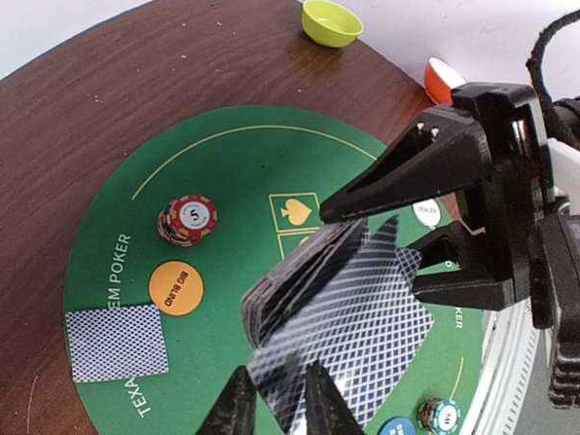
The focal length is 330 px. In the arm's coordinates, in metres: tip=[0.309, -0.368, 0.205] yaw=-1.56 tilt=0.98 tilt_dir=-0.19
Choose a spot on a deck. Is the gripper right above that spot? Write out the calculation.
Deck: pixel (292, 278)
Where the gripper would land: (218, 377)
Gap right in the image ≈ 0.004 m
Gap up in the image ≈ 0.035 m
Image right, in the arm's axes = (cos(yaw), sin(yaw)) = (cos(-1.56), sin(-1.56)) = (0.011, -1.000)
Image up, in the arm's axes = (-sin(yaw), cos(yaw)) = (1.000, 0.011)
Move = gap right · image right + gap up · image up = 0.004 · (0.011, -1.000) + 0.035 · (1.000, 0.011) = (0.035, -0.004) m
Goal = tip + move = (0.309, -0.368) + (0.035, -0.004) = (0.344, -0.372) m
Distance to move = √(0.035² + (-0.004)²) = 0.035 m
Lined up (within 0.02 m)? 0.035 ≥ 0.02, so no
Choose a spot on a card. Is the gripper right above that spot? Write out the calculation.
Card: pixel (345, 338)
Where the gripper would land: (218, 377)
Gap right in the image ≈ 0.025 m
Gap up in the image ≈ 0.015 m
Image right, in the arm's axes = (cos(yaw), sin(yaw)) = (cos(-1.56), sin(-1.56)) = (0.011, -1.000)
Image up, in the arm's axes = (-sin(yaw), cos(yaw)) = (1.000, 0.011)
Move = gap right · image right + gap up · image up = 0.025 · (0.011, -1.000) + 0.015 · (1.000, 0.011) = (0.015, -0.025) m
Goal = tip + move = (0.309, -0.368) + (0.015, -0.025) = (0.324, -0.393) m
Distance to move = √(0.015² + (-0.025)²) = 0.029 m
Lined up (within 0.02 m)? 0.029 ≥ 0.02, so no
